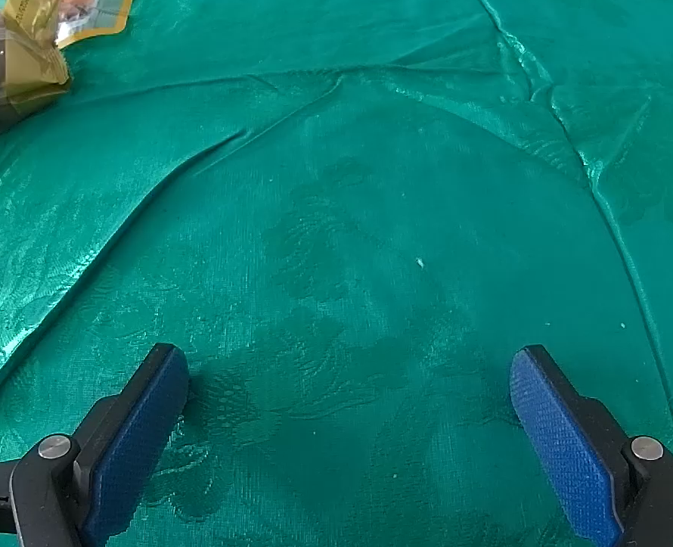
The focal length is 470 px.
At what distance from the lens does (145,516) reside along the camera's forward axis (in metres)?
0.10

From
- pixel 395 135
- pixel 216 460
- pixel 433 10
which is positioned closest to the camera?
pixel 216 460

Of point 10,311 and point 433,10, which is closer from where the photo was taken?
point 10,311

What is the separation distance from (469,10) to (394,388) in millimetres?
204

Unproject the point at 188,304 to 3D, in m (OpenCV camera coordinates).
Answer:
(-0.042, 0.009, 0.129)

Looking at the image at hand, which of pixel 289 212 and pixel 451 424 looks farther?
pixel 289 212

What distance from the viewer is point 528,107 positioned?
16.9cm

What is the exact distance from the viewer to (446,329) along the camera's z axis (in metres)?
0.12

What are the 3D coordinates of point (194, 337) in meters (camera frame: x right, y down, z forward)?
(-0.039, 0.018, 0.123)

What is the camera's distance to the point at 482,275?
130mm

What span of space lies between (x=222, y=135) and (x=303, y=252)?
0.203 feet

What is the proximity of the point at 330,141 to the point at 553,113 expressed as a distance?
3.66 inches

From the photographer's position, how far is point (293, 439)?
109 millimetres

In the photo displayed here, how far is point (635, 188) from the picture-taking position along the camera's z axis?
14.6 cm

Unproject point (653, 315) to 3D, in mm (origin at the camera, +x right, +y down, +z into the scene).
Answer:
(97, 16, 119)

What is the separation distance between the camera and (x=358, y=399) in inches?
4.46

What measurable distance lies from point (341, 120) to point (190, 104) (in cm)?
6.4

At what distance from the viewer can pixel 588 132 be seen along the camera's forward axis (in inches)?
6.36

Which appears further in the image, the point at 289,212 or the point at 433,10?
the point at 433,10

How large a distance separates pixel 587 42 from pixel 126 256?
9.44 inches

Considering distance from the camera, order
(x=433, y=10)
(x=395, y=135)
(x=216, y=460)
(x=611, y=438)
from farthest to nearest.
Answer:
(x=433, y=10)
(x=395, y=135)
(x=216, y=460)
(x=611, y=438)

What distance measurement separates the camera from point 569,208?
14.2cm

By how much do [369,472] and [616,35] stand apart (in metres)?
0.26
